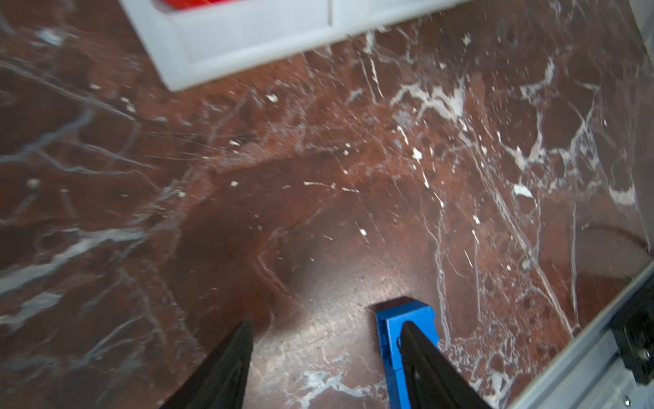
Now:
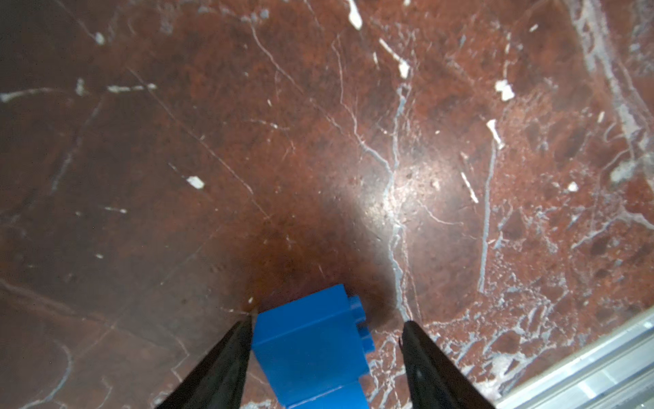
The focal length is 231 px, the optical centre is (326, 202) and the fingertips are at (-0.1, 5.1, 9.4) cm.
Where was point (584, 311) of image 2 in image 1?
[530, 346]
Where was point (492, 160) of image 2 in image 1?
[475, 247]
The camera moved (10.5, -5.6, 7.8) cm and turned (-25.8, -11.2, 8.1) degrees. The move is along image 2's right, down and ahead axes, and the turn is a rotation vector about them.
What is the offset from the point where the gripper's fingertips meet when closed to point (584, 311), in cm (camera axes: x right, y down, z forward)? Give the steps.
Same point in image 1: (530, 346)
Lens distortion: small
With the camera's turn undone = (530, 346) rotated by (25.8, 11.2, -8.1) degrees = (600, 209)
Parallax in y = 209 - 311 = -102 px
Pixels from centre = 209 - 202 = 7 px
Depth = (focal length × move down - pixels from centre × move ahead) / parallax = (231 × (-5.6) - 7 × 7.8) / (-102) = (-1293.6 - 54.6) / (-102) = -1348.2 / (-102) = 13.2 cm
Right of the camera ≈ 14.8 cm
Down from the camera ≈ 5.8 cm
From the fingertips = (right, down, depth) - fingertips = (14.8, 5.8, 13.2) - (-0.1, 5.1, 9.4) = (14.9, 0.7, 3.8) cm
Would the fingertips close on that exact spot? no
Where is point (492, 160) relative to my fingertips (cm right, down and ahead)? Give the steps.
Same point in image 1: (475, 247)
Lens distortion: small
With the camera's turn undone = (475, 247) rotated by (25.8, 11.2, -8.1) degrees = (556, 109)
Parallax in x = 556 - 492 = 64 px
Pixels from centre = 556 - 326 = 230 px
Depth = (focal length × move right - pixels from centre × move ahead) / parallax = (231 × 10.5 - 230 × 7.8) / 64 = (2425.5 - 1794) / 64 = 631.5 / 64 = 9.9 cm
Right of the camera = (x - centre x) × depth / focal length = (492 - 326) × 9.9 / 231 = 7.1 cm
Down from the camera = (y - centre y) × depth / focal length = (160 - 202) × 9.9 / 231 = -1.8 cm
From the fingertips = (right, down, depth) - fingertips = (7.1, -1.8, 9.9) - (-0.1, 5.1, 9.4) = (7.2, -6.9, 0.5) cm
Would the fingertips close on that exact spot? no
